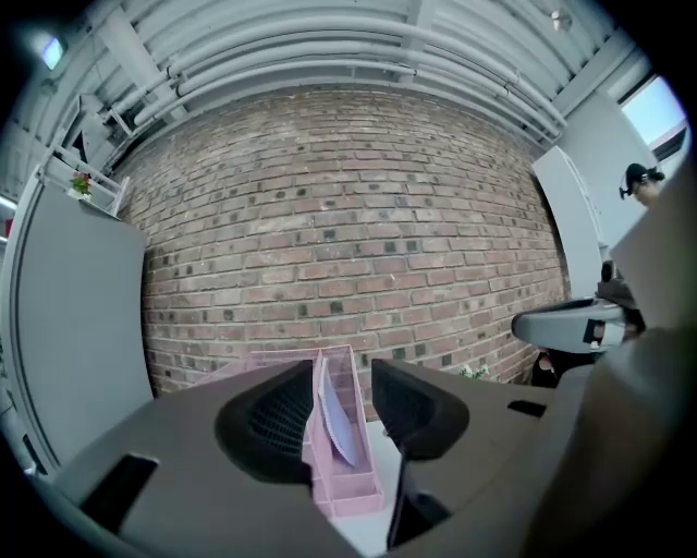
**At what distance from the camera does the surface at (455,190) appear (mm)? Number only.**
594

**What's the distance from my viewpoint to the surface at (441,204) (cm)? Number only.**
57.6

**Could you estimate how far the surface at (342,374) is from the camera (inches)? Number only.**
18.4

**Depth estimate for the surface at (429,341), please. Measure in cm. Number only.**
50.1

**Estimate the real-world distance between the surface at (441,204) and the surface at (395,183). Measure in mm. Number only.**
203

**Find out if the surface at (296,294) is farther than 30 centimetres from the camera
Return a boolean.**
True

